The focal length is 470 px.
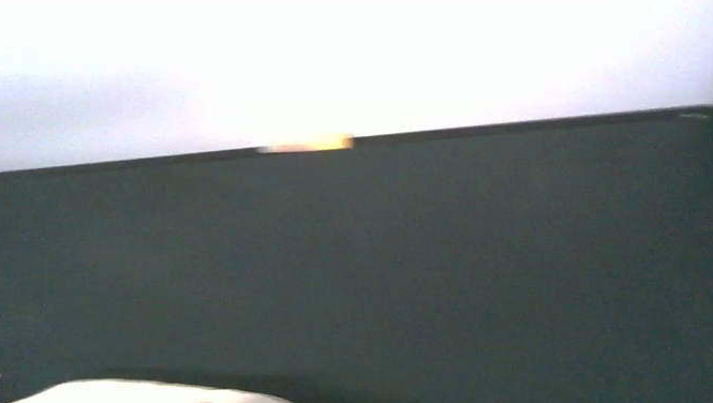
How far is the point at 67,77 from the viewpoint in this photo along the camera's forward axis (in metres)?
0.591

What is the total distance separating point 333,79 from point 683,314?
1.404 ft

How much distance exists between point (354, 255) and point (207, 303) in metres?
0.157

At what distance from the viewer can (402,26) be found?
511 millimetres

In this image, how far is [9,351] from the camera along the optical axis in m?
0.471

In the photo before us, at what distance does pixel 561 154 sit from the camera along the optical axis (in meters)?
0.529

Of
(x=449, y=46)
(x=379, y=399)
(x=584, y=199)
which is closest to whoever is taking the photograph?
(x=379, y=399)

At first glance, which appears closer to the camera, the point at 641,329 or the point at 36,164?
the point at 641,329

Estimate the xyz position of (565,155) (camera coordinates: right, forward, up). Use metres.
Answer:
(0.239, 0.527, 0.052)

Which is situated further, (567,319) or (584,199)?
(584,199)

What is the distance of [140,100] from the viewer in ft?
1.999

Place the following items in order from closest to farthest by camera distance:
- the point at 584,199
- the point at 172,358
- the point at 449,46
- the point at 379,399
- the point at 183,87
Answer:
the point at 379,399 < the point at 172,358 < the point at 584,199 < the point at 449,46 < the point at 183,87

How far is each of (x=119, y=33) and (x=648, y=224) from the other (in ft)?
2.000

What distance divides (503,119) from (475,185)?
125 millimetres

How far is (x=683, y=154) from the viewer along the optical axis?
1.635 ft

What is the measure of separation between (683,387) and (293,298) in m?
0.332

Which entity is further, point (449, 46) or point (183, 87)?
point (183, 87)

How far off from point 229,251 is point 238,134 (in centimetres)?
19.6

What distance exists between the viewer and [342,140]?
0.615 m

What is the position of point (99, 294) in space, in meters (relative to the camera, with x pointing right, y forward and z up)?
(-0.280, 0.503, -0.101)

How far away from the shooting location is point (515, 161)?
535mm

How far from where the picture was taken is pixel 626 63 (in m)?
0.525

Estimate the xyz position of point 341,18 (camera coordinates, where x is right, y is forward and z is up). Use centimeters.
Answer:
(-1.6, 51.0, 20.1)
